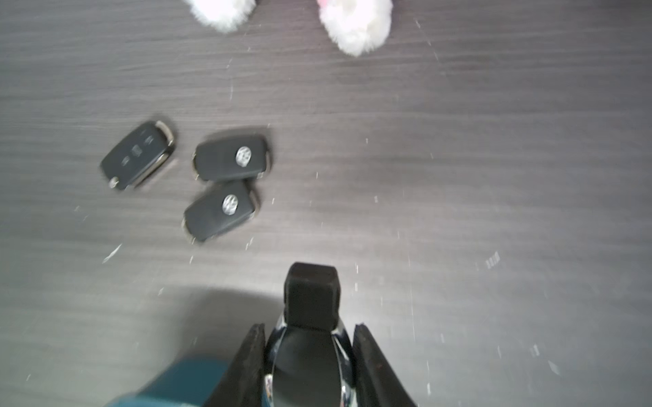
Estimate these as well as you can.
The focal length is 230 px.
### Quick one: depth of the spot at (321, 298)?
3.2 inches

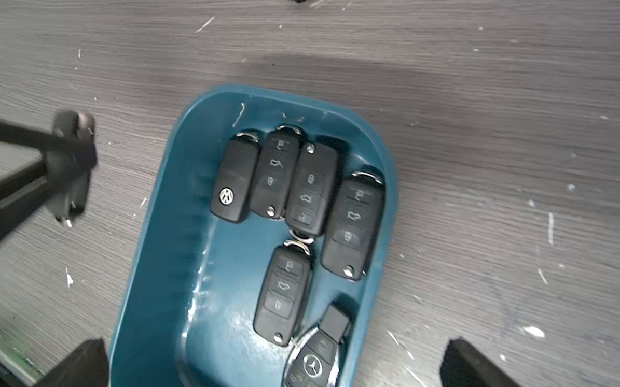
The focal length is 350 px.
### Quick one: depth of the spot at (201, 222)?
11.3 inches

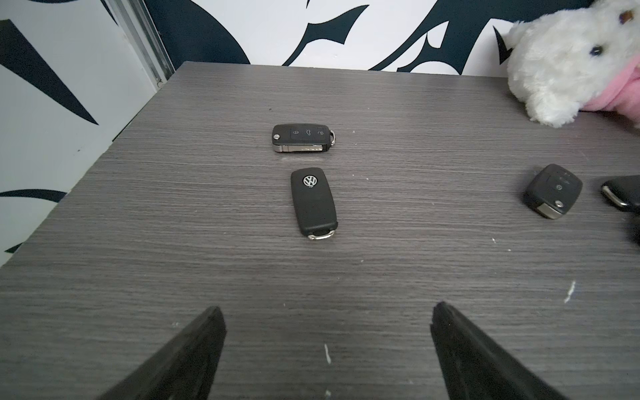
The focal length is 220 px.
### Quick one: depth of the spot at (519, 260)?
7.3 inches

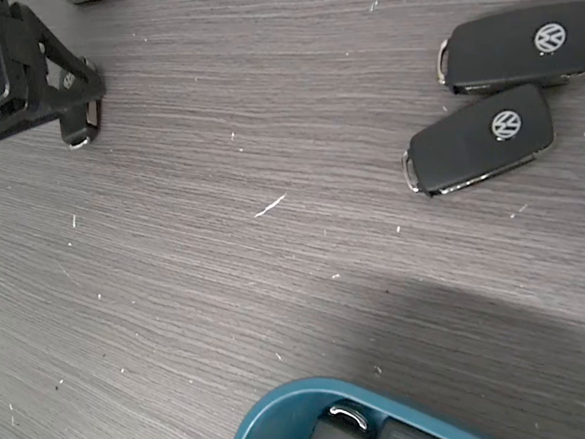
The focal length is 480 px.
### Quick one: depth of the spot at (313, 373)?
10.8 inches

